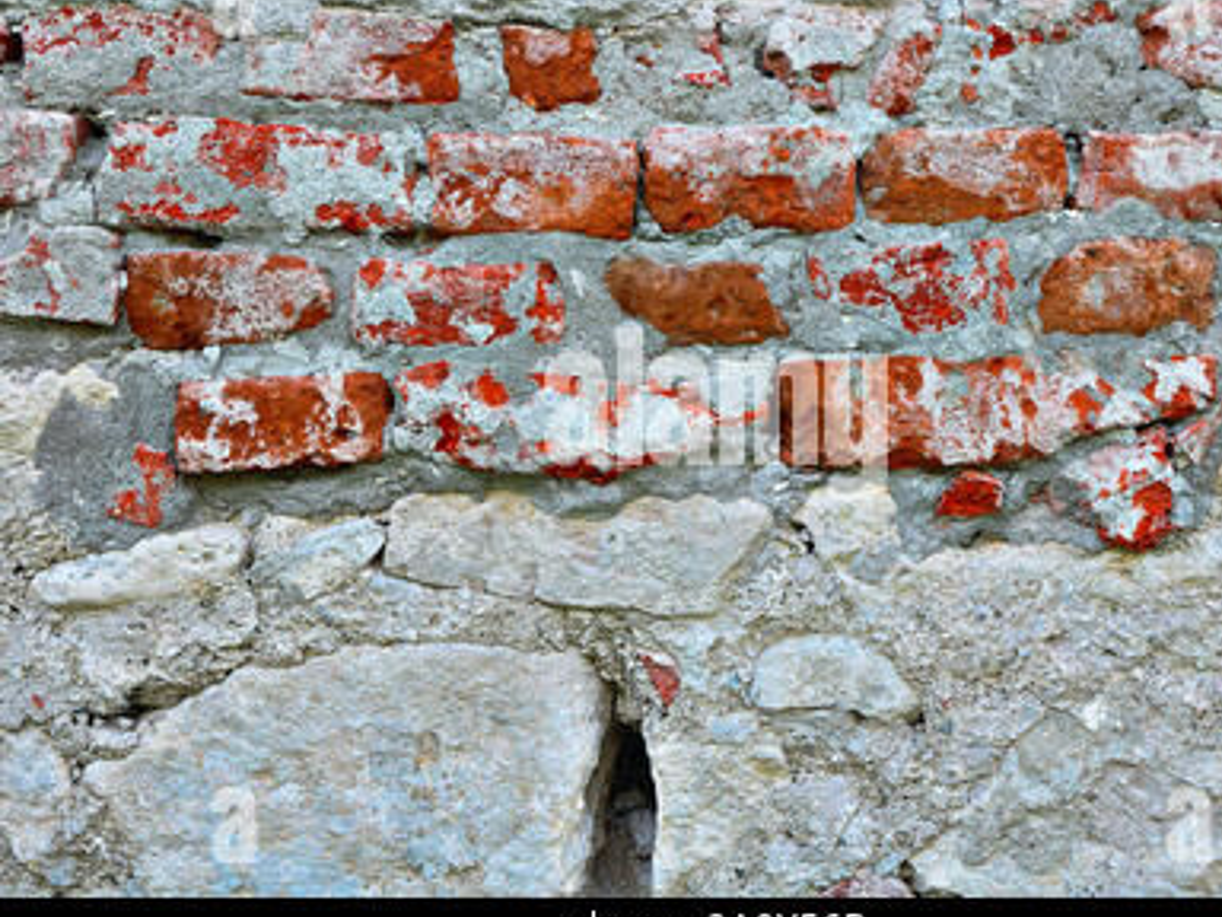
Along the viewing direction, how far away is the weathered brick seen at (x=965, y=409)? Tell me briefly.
About 0.930m.

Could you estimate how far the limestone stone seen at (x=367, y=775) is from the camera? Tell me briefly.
0.927m.

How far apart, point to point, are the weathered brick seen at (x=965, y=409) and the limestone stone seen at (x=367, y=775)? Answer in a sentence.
That's roughly 0.422m.

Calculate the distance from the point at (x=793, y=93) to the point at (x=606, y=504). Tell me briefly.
Roughly 0.273m.

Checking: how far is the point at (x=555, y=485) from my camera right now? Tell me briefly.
Approximately 0.933m.

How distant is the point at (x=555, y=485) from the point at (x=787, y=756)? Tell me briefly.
0.217m

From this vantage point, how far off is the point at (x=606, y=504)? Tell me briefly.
Maybe 0.934m.

